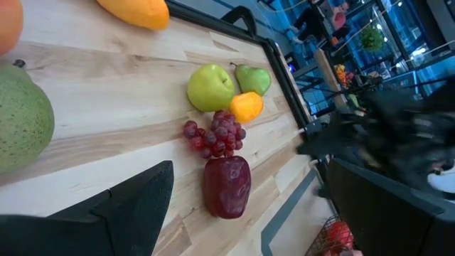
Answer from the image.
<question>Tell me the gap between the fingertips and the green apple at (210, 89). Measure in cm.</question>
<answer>Close to 26 centimeters.</answer>
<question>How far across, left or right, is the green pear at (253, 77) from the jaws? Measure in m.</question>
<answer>It's 0.04 meters to the right.</answer>
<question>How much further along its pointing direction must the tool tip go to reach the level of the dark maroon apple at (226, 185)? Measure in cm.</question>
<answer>Something like 16 centimeters.</answer>
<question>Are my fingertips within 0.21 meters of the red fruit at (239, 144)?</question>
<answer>nope</answer>
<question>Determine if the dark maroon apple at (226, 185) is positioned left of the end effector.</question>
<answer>yep</answer>
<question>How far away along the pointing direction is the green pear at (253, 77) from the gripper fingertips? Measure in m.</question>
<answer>Approx. 0.42 meters.</answer>
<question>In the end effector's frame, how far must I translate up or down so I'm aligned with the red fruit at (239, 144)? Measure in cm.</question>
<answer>You'd move 9 centimeters down.</answer>
